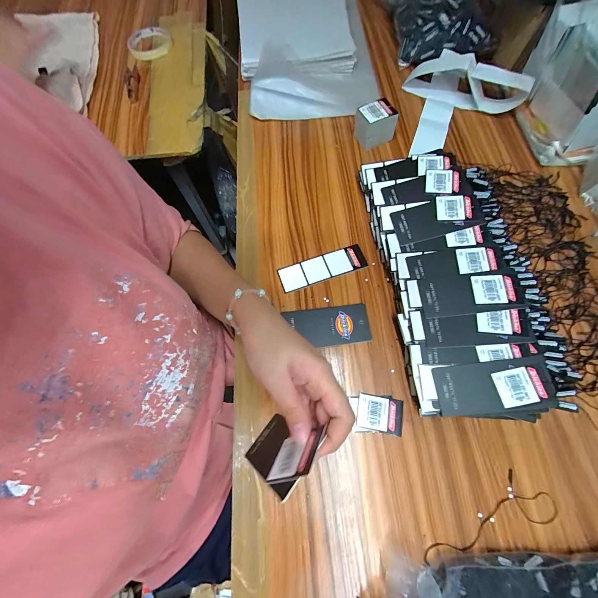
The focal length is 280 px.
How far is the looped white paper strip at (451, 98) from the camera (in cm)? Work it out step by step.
Opposite edges: (408, 153), (534, 83)
Real size ≈ 24.5 cm
Apparent size = sqrt((534 - 408)^2 + (153 - 83)^2) = 144 px
Distance = focal length * real size / apparent size = 280 * 24.5 / 144 = 47.6 cm
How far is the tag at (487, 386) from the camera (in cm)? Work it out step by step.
Opposite edges: (437, 396), (552, 382)
Real size ≈ 11.9 cm
Apparent size = sqrt((552 - 437)^2 + (396 - 382)^2) = 116 px
Distance = focal length * real size / apparent size = 280 * 11.9 / 116 = 28.7 cm
